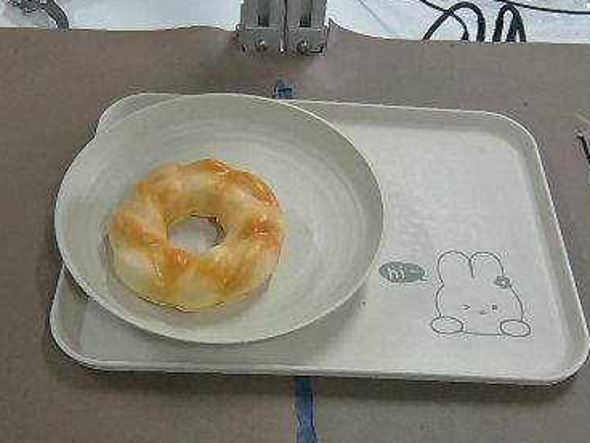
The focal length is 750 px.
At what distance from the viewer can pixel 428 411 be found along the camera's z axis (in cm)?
40.3

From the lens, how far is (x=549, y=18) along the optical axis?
84.0cm

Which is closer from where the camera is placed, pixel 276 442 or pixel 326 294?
pixel 276 442

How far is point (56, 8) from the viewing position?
768 millimetres

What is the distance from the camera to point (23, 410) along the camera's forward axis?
1.274 ft

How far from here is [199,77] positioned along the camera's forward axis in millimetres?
573

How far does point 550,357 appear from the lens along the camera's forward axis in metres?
0.430

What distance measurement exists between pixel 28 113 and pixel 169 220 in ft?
0.524

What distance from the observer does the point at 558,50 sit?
2.061 feet

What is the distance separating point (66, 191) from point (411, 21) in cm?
49.7

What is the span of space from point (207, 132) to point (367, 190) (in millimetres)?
120

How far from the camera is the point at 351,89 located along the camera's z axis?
57.6cm

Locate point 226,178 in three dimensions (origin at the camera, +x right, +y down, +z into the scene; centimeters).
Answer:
(-4.2, -2.6, 46.0)

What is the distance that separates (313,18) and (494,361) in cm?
29.6

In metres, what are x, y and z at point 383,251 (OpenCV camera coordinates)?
(0.057, 0.019, 0.474)

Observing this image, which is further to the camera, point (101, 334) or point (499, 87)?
point (499, 87)

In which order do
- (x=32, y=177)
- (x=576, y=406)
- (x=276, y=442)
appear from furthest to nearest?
1. (x=32, y=177)
2. (x=576, y=406)
3. (x=276, y=442)

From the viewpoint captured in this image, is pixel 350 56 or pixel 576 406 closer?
pixel 576 406

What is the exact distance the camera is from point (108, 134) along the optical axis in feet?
1.591

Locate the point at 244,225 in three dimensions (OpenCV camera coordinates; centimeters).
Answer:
(-3.0, 0.2, 44.0)

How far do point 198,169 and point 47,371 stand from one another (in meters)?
0.149

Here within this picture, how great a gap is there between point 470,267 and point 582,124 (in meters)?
0.178

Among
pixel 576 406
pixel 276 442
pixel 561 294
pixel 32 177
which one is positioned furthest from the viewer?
pixel 32 177
